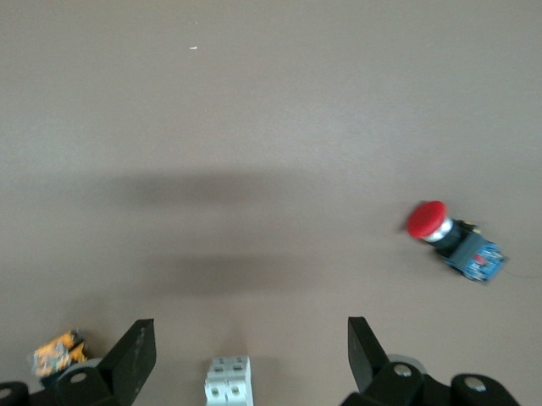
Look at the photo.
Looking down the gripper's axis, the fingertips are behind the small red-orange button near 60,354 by 11.7 cm.
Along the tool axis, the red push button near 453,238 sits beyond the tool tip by 10.9 cm.
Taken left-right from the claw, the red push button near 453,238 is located 16.2 cm right.
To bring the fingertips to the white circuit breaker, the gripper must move 2.6 cm left, 10.6 cm down and 10.6 cm forward.
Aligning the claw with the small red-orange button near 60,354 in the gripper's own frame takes 17.7 cm left and 8.8 cm down.
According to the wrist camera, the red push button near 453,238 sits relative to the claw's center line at 1.9 cm up.
